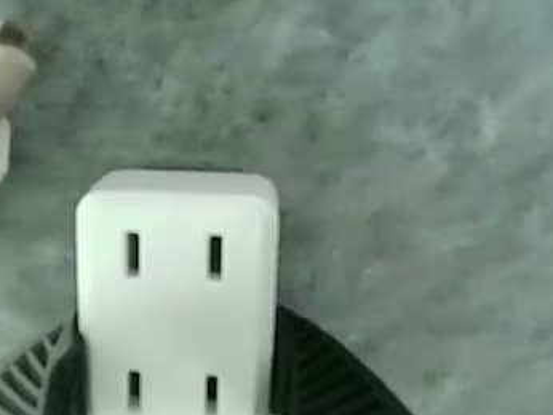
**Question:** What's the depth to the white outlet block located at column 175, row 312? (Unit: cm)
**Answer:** 10.4 centimeters

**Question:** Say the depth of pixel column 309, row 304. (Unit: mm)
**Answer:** 128 millimeters

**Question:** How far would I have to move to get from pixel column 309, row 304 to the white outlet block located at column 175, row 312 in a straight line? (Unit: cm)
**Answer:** 3.1 centimeters

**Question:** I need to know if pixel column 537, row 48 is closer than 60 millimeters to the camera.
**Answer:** no

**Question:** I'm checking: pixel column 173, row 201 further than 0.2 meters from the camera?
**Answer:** no

